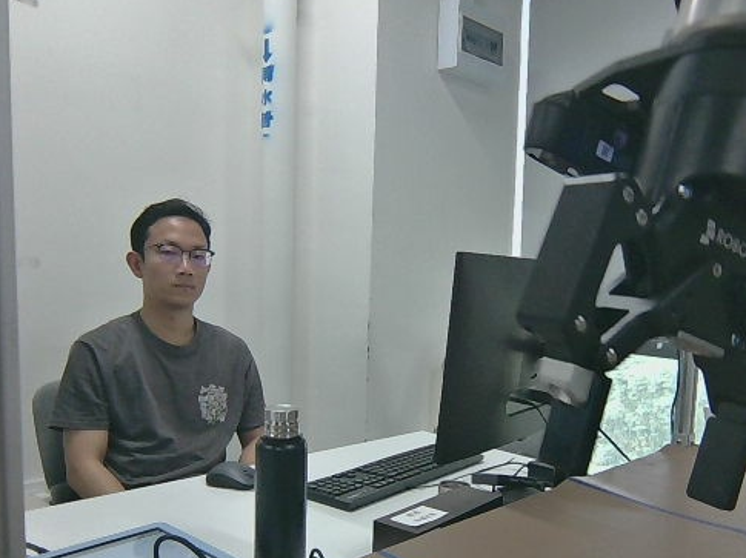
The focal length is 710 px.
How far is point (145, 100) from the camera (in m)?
2.432
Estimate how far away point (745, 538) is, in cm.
89.3
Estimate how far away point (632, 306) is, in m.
0.252
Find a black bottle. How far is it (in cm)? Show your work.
Location: (282, 460)
Edge pixels: (255, 489), (304, 490)
Size in the image = sqrt((304 - 255)**2 + (490 - 489)**2) = 49 px
Real size ~ 6.6 cm
Distance from the camera = focal length * real size / size in the image = 710 * 6.6 / 49 = 95.6 cm
